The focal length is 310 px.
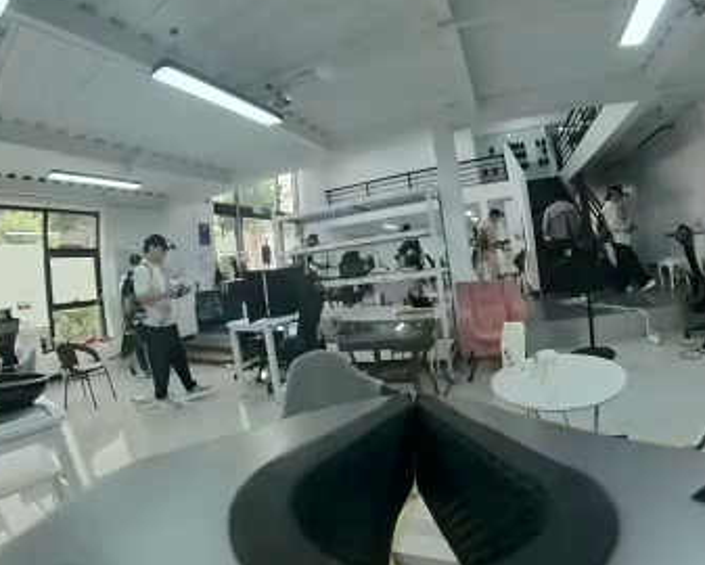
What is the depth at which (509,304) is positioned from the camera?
2977 millimetres

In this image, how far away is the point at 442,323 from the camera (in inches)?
120.76

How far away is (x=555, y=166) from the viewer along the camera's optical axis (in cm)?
466.7

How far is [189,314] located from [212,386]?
240.9 cm

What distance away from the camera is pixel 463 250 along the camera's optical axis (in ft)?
11.004

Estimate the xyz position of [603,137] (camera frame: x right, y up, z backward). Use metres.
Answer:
(3.708, 2.123, -3.488)

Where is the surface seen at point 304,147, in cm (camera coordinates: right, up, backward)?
(-70.1, 182.3, -412.0)

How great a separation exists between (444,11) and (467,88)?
1.108 metres

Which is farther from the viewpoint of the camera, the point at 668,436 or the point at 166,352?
the point at 166,352

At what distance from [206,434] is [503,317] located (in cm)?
292.7

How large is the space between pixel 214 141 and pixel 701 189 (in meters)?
6.756

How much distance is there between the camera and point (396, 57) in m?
2.252

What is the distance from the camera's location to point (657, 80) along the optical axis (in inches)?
75.46

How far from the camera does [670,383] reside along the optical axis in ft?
5.256

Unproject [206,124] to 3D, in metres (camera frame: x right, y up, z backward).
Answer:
(-1.682, 1.688, -3.186)

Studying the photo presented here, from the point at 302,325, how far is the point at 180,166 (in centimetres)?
298.7

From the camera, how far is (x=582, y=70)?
7.238 feet

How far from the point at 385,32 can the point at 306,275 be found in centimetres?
225.4

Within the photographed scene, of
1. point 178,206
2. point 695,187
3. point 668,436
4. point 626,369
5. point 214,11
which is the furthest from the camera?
point 178,206

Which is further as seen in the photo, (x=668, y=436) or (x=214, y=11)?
(x=214, y=11)

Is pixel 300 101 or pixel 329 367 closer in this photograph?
pixel 329 367

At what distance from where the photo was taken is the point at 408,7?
1655 mm

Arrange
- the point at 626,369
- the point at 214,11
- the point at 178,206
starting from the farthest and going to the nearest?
1. the point at 178,206
2. the point at 626,369
3. the point at 214,11
